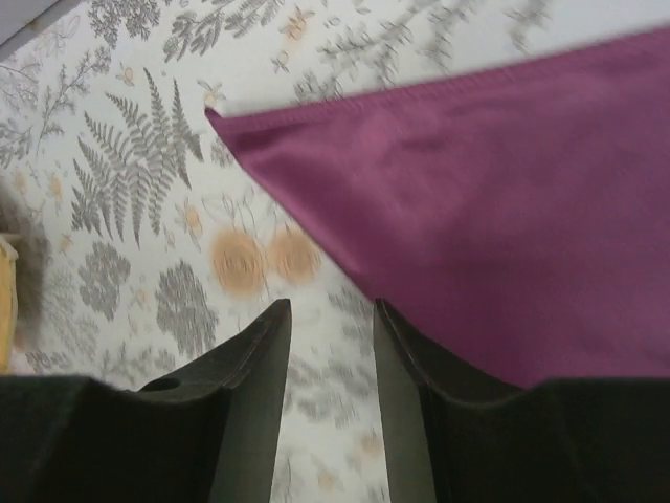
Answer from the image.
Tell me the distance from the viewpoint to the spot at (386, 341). 11.1 cm.
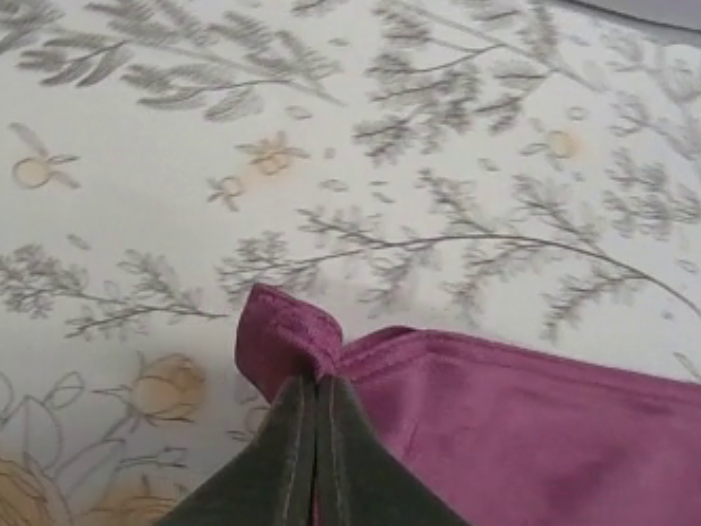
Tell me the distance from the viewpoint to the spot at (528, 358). 24.5 cm.
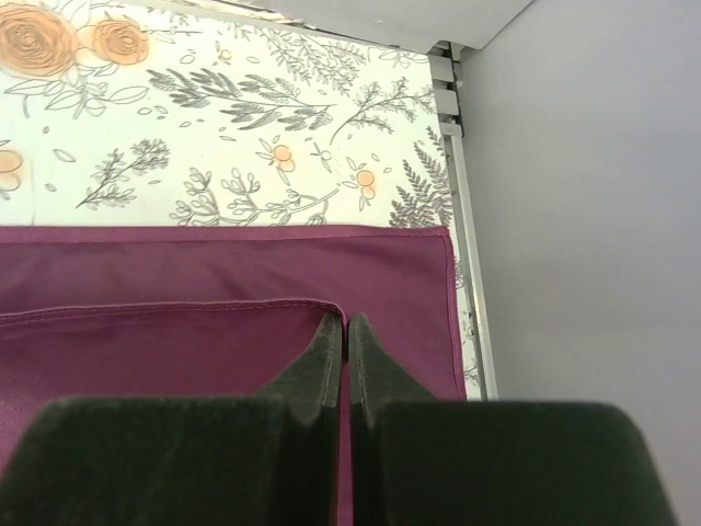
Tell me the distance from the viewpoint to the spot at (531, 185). 31.5 cm.
